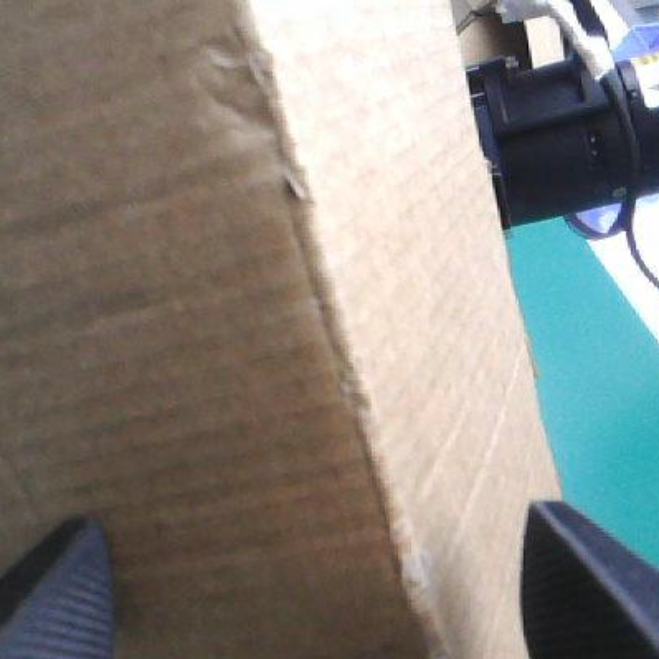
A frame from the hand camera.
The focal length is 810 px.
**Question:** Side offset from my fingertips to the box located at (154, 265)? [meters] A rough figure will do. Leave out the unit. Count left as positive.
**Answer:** +0.02

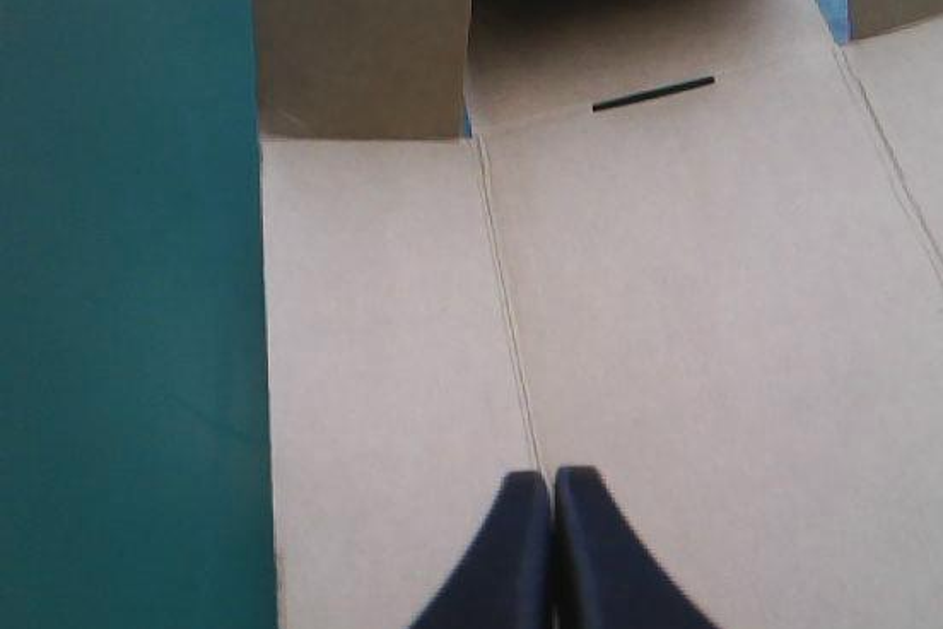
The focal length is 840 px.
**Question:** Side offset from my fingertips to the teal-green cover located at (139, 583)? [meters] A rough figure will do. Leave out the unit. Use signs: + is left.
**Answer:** +0.15

